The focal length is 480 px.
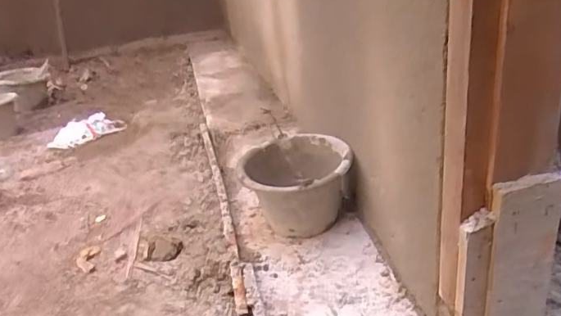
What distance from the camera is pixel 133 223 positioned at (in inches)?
49.22

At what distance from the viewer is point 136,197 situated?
1379 millimetres

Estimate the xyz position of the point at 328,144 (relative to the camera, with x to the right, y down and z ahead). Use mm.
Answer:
(113, -30, 1116)

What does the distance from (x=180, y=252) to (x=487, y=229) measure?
0.704m

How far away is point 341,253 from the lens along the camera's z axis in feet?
3.259

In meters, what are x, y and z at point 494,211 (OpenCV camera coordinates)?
(0.274, 0.069, 0.606)

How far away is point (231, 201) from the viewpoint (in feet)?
4.097

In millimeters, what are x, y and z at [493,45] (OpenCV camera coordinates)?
(237, -125, 534)

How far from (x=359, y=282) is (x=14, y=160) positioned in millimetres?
1332

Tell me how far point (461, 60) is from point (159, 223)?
0.904 metres

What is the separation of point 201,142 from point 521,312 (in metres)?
1.237

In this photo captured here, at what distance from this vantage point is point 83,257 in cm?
115.5

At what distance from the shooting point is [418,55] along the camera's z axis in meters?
0.663

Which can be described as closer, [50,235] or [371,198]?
[371,198]

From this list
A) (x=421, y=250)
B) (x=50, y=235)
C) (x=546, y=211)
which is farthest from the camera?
(x=50, y=235)

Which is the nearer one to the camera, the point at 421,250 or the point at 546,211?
the point at 546,211

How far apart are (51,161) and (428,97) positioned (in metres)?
1.426

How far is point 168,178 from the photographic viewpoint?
149.5cm

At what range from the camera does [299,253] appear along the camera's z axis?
1.017 metres

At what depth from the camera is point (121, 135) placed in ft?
6.386

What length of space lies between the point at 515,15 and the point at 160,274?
0.850 m

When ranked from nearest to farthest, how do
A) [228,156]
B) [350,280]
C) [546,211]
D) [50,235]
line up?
[546,211], [350,280], [50,235], [228,156]
